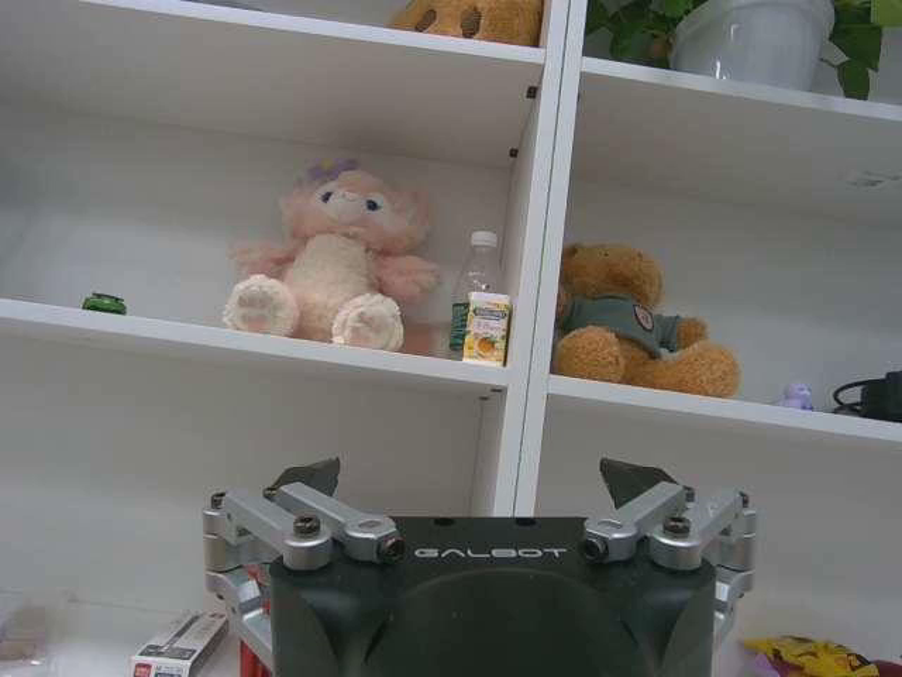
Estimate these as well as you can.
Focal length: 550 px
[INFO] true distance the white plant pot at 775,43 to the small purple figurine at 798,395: 39.9 centimeters
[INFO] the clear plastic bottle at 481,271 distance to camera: 66.8 centimeters
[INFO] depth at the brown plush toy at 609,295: 68.7 centimeters
